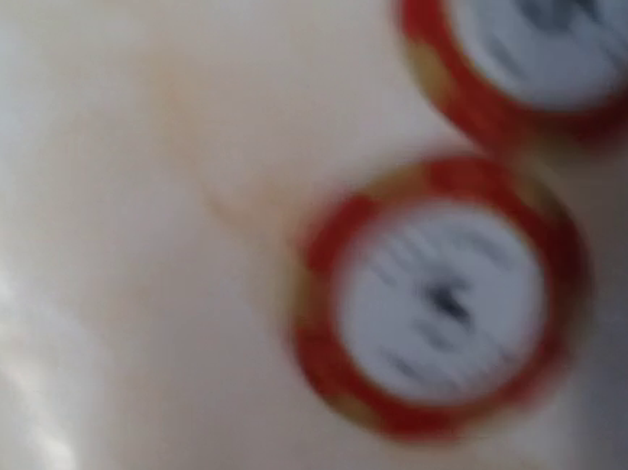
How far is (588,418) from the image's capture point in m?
0.102

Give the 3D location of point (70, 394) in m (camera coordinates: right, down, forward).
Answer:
(-0.033, 0.021, 0.095)

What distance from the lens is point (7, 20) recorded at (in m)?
0.083

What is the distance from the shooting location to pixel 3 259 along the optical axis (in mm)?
90

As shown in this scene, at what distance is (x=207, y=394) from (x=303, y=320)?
0.017 m

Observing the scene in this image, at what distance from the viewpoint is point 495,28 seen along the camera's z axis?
86 mm

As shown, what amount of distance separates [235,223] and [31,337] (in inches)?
1.23

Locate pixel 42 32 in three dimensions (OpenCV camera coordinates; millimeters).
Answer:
(-32, -25, 84)

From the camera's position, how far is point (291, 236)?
92 mm

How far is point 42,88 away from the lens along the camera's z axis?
0.281 feet

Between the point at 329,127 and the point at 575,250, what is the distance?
0.118 feet

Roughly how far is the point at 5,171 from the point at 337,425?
0.181ft

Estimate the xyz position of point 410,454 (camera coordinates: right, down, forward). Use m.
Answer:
(0.014, 0.031, 0.101)

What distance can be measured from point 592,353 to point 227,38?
0.065 metres

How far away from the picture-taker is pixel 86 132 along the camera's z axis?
8.7cm

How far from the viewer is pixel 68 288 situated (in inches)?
3.60

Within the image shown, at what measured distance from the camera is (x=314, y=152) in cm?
9.0

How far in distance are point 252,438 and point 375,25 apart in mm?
56
